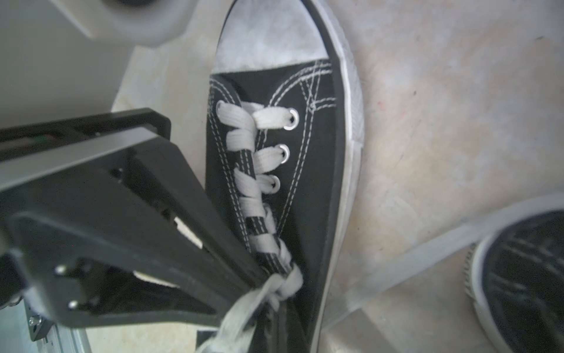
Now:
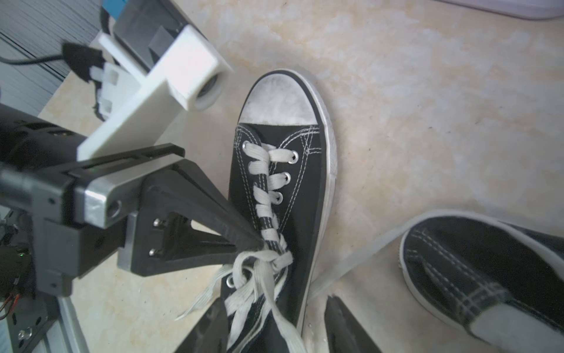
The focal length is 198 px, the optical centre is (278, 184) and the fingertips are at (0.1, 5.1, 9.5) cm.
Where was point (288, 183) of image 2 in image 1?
[286, 161]
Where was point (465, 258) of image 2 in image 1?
out of view
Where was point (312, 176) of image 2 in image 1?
[321, 145]
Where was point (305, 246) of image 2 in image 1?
[316, 256]
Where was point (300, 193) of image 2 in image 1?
[303, 175]
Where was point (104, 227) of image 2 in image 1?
out of view
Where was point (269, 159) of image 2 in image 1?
[255, 125]
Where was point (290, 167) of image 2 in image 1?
[288, 135]
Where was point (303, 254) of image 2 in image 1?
[313, 268]
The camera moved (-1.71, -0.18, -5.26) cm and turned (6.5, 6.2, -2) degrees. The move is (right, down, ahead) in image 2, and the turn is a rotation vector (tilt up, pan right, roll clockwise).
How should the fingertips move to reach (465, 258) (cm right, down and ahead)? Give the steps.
In image 1: out of view, so can't triangulate
Depth by eye ≈ 10.2 cm
Right of the camera ≈ 9.7 cm
Down from the camera ≈ 3.6 cm
From the fingertips = (right, down, depth) − fingertips = (9.7, 3.6, 10.2) − (0.1, 5.1, 9.5) = (9.6, -1.5, 0.7) cm
Would closing now pinch that exact spot? no
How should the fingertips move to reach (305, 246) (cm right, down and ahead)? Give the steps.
In image 1: (316, 256)
Lens distortion: small
Corrected for the turn = (316, 256) rotated by (-6.5, -6.2, 2) degrees = (292, 282)
Disparity in y = 282 − 246 = 36 px
Pixels from centre = 282 − 184 = 98 px
Depth = (focal length × move down − pixels from centre × move ahead) ÷ disparity = (198 × (-0.18) − 98 × (-5.26)) ÷ 36 = (-35.64 − (-515.48)) ÷ 36 = 479.84 ÷ 36 = 13.3 cm
Right of the camera ≈ 1.9 cm
Down from the camera ≈ 3.9 cm
From the fingertips = (right, down, depth) − fingertips = (1.9, 3.9, 13.3) − (0.1, 5.1, 9.5) = (1.8, -1.2, 3.8) cm
Would closing now pinch that exact spot? no
